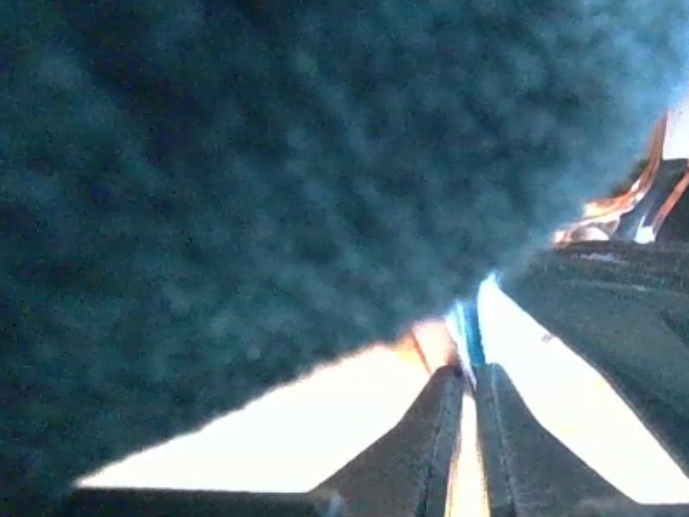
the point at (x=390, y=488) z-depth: 8.1 centimeters
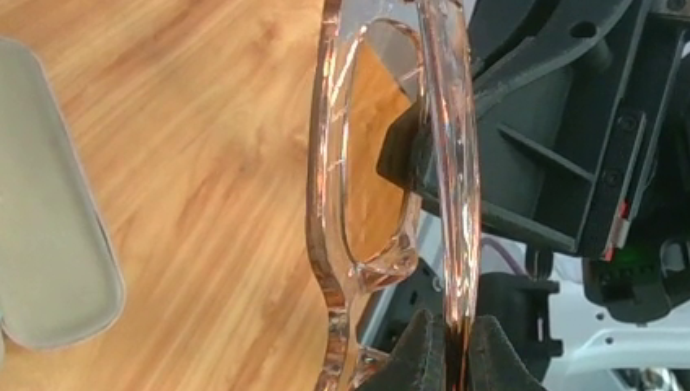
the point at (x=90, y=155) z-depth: 45.0 centimeters
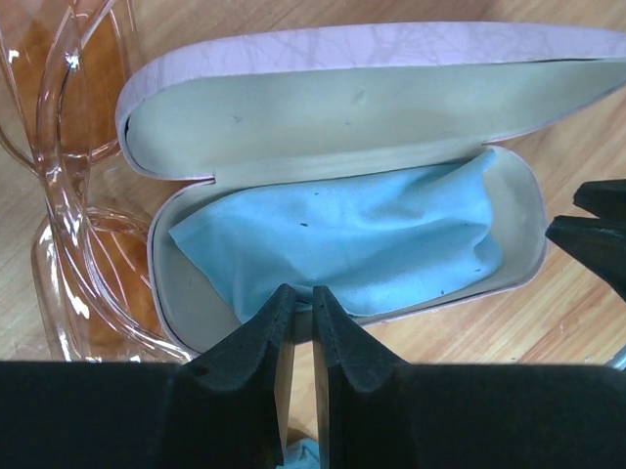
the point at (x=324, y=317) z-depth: 11.0 centimeters
